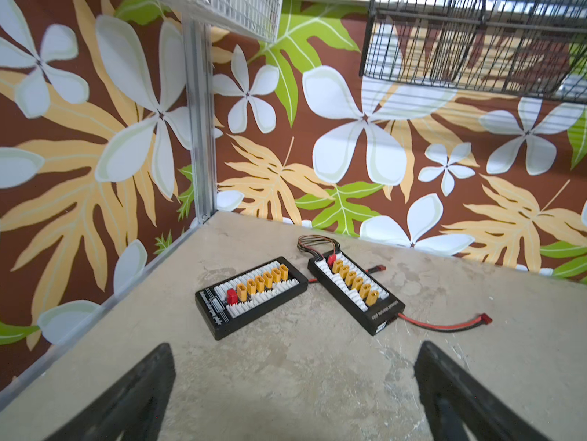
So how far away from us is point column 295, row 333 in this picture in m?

Roughly 0.308 metres

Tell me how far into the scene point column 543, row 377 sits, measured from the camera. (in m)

Roughly 0.285 metres

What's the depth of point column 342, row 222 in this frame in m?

Roughly 0.555 metres

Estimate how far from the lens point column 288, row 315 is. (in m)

Roughly 0.329 metres

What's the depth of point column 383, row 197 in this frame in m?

Roughly 0.512 metres

